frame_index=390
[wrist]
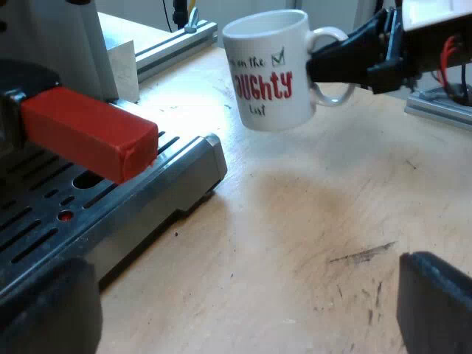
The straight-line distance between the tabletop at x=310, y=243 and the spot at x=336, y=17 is 102.8 cm.
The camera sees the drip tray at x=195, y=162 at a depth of 38.3 cm.
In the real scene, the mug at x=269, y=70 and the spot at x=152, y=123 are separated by 25.6 cm, point to point.
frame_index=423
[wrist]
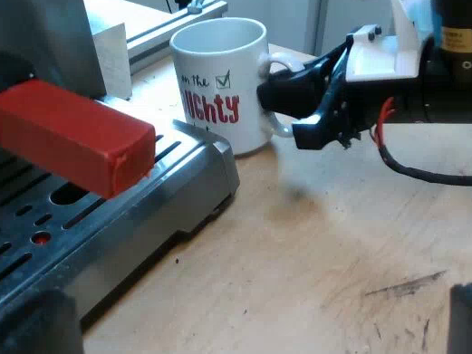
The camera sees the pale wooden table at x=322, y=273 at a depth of 37.6 cm.
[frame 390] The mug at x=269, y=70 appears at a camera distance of 38.7 cm.
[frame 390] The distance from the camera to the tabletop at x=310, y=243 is 38.3 cm.
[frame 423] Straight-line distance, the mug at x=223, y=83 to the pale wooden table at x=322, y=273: 17.1 cm.
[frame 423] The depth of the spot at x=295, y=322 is 34.1 cm.
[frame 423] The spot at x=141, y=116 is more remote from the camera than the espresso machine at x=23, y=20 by 6.4 cm.
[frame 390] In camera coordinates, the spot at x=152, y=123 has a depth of 15.1 cm.
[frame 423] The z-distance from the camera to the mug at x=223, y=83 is 44.1 cm.
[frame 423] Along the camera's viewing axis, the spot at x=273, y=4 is 138.8 cm out.
